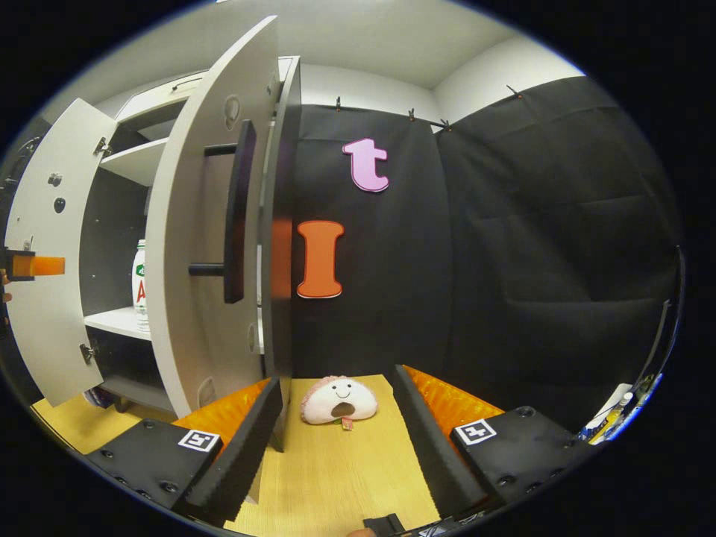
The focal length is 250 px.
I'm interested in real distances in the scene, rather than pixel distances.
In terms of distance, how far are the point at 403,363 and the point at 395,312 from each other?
0.247 m

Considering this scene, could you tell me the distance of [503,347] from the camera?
0.700 meters

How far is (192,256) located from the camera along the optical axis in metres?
0.131

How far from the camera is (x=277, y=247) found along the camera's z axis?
1.297 ft

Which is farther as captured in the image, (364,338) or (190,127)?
(364,338)

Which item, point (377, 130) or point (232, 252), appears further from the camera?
point (377, 130)

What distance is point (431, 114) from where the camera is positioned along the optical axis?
155.9 centimetres

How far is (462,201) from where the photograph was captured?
0.922 metres

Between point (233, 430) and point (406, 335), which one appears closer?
point (233, 430)

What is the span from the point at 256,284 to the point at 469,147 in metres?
1.086

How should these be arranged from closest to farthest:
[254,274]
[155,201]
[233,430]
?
[233,430]
[155,201]
[254,274]

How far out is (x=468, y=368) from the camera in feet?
2.633

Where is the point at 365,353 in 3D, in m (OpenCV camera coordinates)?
(0.037, 0.374, 0.867)

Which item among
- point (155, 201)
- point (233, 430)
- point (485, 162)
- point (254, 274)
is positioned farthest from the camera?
point (485, 162)

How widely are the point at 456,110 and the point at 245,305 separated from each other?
86.09 inches

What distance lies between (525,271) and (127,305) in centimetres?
127.7

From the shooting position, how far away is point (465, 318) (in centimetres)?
86.6

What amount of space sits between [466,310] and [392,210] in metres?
0.534

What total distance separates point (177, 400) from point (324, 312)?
2.462ft

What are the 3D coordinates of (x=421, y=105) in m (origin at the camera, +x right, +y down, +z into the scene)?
(0.600, -1.586, 1.543)

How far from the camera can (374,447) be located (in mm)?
436

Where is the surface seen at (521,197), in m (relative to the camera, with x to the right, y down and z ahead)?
(0.610, -0.294, 0.685)

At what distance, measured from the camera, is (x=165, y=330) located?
95mm
